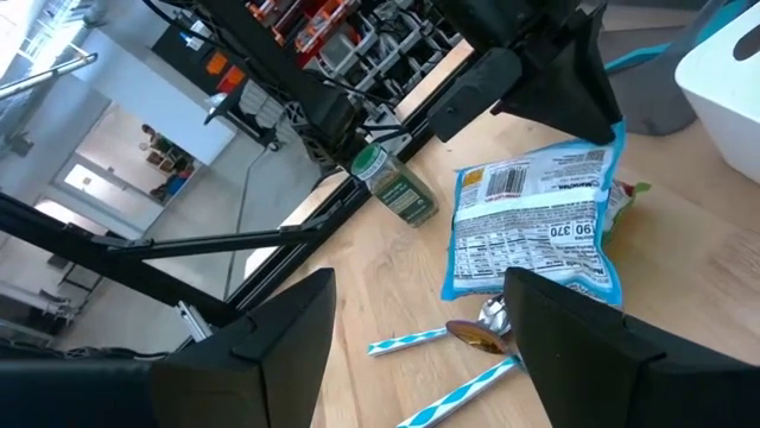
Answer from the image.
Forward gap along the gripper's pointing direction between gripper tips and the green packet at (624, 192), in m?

Approx. 0.173 meters.

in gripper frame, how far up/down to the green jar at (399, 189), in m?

The gripper should go 0.070 meters down.

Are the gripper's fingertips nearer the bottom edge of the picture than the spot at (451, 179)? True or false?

True.

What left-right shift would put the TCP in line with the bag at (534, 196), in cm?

Close to 9.4 centimeters right.

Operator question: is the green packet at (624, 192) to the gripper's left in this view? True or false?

False

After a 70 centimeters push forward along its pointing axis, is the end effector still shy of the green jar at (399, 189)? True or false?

False

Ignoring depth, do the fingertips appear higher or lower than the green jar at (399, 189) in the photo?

The fingertips are lower in the photo.

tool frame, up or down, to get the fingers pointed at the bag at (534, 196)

It's down.

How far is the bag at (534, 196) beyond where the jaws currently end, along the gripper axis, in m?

0.156 meters.

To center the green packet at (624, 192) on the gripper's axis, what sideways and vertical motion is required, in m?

Shift 0.167 meters right and 0.026 meters down.

